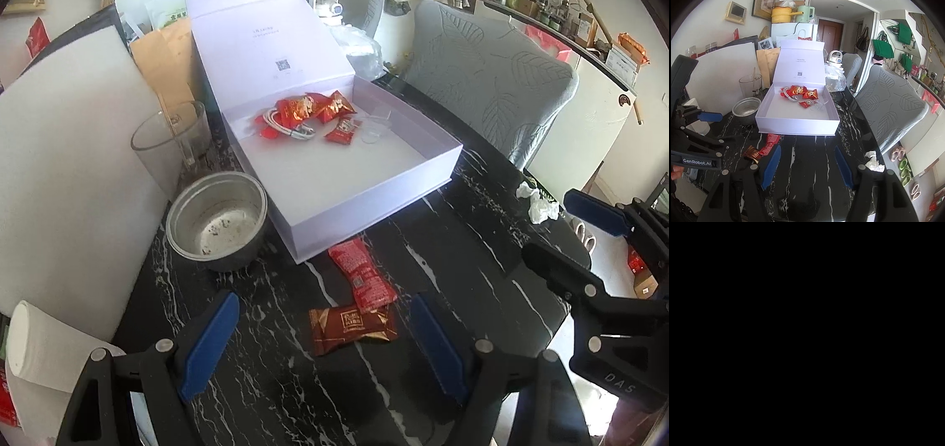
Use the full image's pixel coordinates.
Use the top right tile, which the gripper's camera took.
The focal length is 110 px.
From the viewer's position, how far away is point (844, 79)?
473mm

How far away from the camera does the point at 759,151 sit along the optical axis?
22.7cm

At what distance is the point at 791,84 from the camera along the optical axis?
0.416m

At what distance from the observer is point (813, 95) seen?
40.8cm

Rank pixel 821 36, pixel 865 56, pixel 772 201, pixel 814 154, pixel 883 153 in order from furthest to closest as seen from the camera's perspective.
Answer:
pixel 821 36 > pixel 865 56 > pixel 883 153 > pixel 814 154 > pixel 772 201

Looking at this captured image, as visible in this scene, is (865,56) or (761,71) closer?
(761,71)

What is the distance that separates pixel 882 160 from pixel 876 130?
0.224 meters

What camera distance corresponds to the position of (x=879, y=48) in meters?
1.183

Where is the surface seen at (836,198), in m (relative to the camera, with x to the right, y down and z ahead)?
(0.061, 0.169, 0.168)

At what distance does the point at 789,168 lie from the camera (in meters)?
0.216

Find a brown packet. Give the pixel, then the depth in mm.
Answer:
(753, 153), 218 mm

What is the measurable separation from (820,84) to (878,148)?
330 mm

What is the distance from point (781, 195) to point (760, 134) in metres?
0.177

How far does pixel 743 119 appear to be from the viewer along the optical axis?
0.832ft

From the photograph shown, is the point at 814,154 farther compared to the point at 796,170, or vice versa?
the point at 814,154

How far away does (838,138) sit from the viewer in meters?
0.296

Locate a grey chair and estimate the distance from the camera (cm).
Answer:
(892, 102), 37.7 cm

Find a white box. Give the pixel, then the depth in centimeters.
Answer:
(798, 126), 26.9 centimeters

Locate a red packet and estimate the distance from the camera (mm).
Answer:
(769, 143), 245 mm

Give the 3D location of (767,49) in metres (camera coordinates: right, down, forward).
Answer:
(-0.184, -0.322, 0.390)

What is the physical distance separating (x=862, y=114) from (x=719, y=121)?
1.558ft
